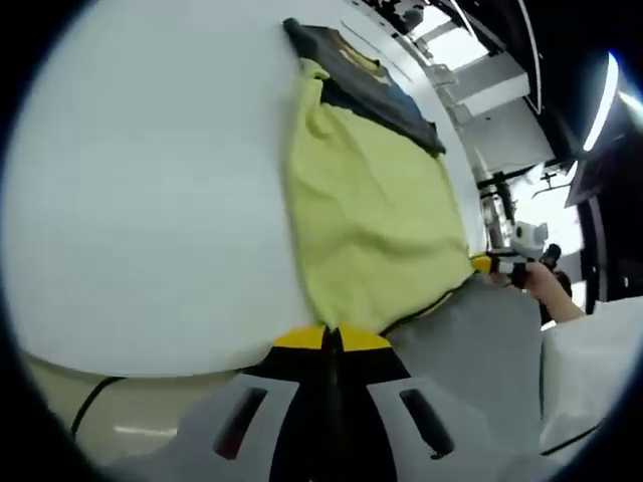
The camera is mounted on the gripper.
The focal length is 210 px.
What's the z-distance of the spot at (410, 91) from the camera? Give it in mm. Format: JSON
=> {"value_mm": 424}
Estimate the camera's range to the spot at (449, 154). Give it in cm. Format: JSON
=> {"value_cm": 48.4}
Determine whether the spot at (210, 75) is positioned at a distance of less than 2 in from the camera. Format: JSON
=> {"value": false}
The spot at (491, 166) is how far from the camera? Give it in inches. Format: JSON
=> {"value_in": 140.2}
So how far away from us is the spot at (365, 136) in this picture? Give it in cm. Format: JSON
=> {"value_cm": 19.6}
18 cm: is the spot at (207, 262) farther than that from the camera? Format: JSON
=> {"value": false}
